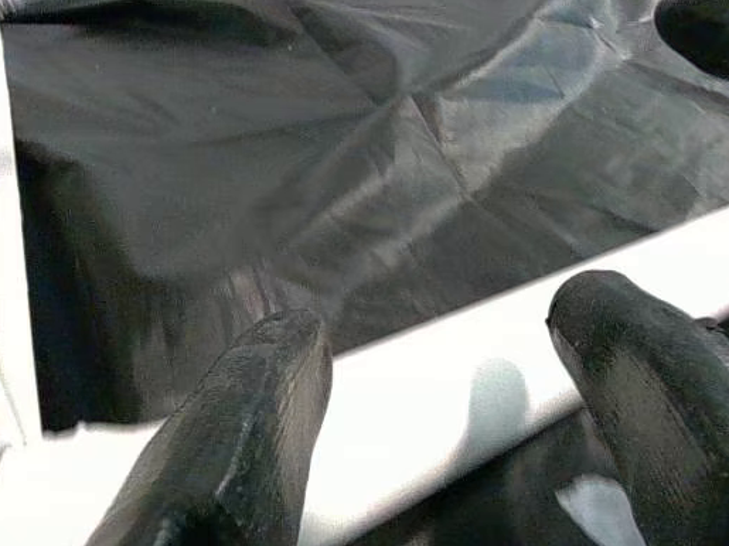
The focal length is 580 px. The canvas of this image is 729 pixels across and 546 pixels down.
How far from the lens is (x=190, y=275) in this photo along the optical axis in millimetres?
189

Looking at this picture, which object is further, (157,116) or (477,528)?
(157,116)

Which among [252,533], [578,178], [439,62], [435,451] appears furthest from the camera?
[439,62]

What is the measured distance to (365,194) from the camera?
23.1 centimetres

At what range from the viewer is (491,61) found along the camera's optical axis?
1.119 feet

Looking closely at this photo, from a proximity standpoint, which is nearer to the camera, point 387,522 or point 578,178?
point 387,522

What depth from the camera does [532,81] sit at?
0.320 metres

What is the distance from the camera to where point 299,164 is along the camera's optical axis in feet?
0.818

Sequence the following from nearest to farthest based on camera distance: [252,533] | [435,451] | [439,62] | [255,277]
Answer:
1. [252,533]
2. [435,451]
3. [255,277]
4. [439,62]

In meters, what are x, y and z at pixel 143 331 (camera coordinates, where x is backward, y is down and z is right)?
(-0.168, 0.017, -0.063)

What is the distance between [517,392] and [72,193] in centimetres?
18.6

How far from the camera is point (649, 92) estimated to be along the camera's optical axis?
309 millimetres

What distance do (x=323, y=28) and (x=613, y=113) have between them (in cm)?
20.5

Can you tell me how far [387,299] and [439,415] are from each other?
64 millimetres

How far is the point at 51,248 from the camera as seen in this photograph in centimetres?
19.9

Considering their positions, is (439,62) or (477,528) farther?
(439,62)

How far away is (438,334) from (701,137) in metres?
0.215

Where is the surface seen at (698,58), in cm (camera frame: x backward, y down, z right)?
(-16.7, -6.5, 10.2)

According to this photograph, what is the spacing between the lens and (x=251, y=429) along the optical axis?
0.066 metres

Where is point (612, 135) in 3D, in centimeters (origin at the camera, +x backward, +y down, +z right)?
(-27.3, -6.8, 12.2)

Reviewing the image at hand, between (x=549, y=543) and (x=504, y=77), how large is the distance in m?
0.266

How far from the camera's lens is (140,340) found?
0.542ft

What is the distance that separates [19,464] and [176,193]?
0.490ft
